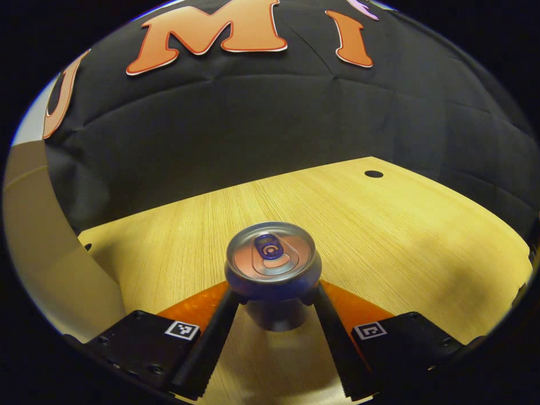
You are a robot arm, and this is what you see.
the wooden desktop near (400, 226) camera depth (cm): 26
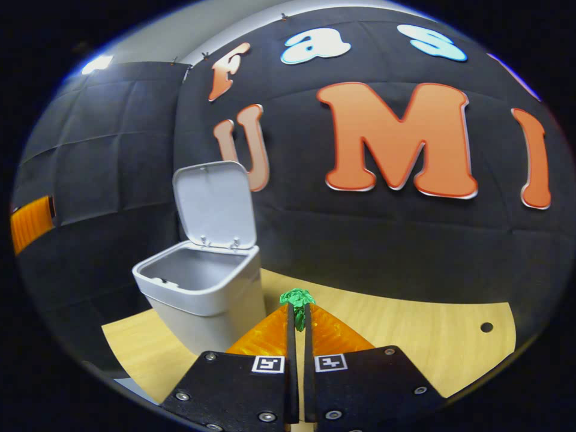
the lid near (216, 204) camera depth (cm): 36
